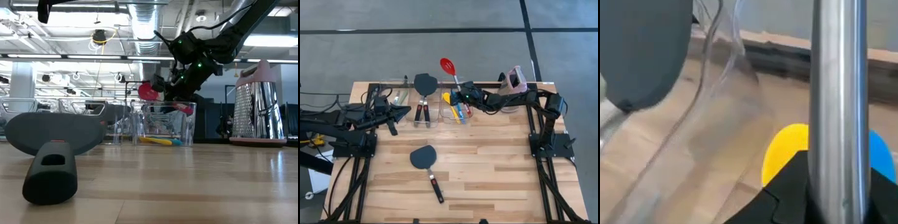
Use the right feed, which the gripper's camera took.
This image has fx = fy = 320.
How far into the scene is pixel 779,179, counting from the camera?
Pixel 779,179 sits about 81 millimetres away.
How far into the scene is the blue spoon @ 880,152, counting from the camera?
The blue spoon @ 880,152 sits about 184 millimetres away.
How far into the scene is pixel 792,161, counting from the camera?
Pixel 792,161 sits about 95 millimetres away.
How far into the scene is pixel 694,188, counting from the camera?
Pixel 694,188 sits about 251 millimetres away.
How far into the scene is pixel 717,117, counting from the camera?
Pixel 717,117 sits about 281 millimetres away.
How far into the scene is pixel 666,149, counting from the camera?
Pixel 666,149 sits about 287 millimetres away.
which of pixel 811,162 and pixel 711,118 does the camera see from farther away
Pixel 711,118, by depth.
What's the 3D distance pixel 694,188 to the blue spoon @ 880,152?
Best guess: 142 millimetres.
